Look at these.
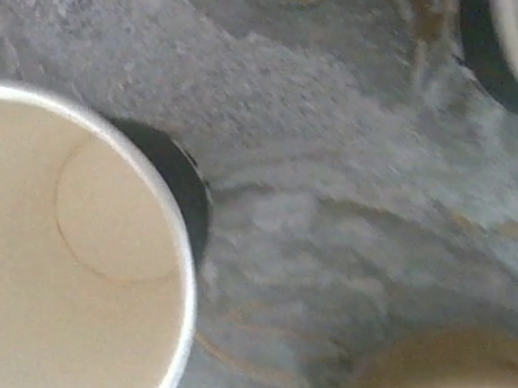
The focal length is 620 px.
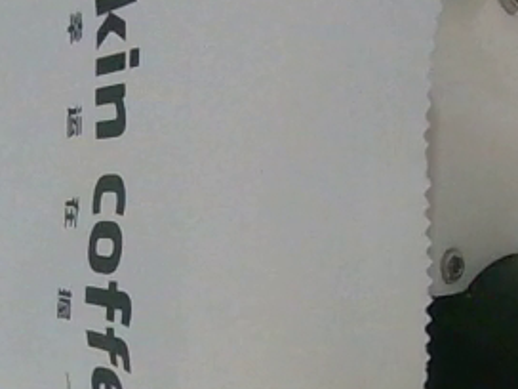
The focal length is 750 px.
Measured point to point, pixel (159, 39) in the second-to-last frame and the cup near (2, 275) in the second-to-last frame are 0.102 metres apart.
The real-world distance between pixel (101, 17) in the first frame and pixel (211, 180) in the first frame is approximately 0.073 metres.
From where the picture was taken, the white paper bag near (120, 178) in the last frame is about 0.138 metres away.
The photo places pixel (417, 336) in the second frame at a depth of 0.087 metres.
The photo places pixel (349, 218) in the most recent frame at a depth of 0.096 metres.
